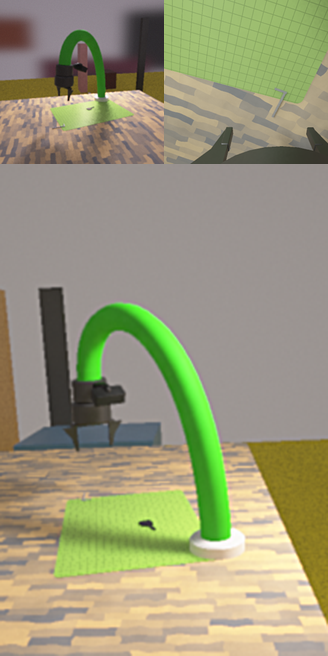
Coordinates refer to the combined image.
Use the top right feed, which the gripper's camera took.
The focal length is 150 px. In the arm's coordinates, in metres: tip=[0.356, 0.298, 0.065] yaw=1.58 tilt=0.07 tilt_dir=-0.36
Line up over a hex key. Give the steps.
Hex key: pixel (280, 101)
Spot straight below the gripper: (267, 80)
Error right in the image ≈ 0.024 m
Error up in the image ≈ -0.036 m
Image right, in the arm's axes = (cos(yaw), sin(yaw)) = (cos(1.58), sin(1.58)) = (-0.009, 1.000)
Image up, in the arm's axes = (-sin(yaw), cos(yaw)) = (-1.000, -0.009)
Move = error right × image right + error up × image up = 0.024 × (-0.009, 1.000) + (-0.036) × (-1.000, -0.009) = (0.036, 0.024) m
Goal = tip + move = (0.356, 0.298) + (0.036, 0.024) = (0.392, 0.322) m
Distance to move = √(0.036² + 0.024²) = 0.043 m
Lined up before moving (within 0.02 m)? 0.043 ≥ 0.02, so no
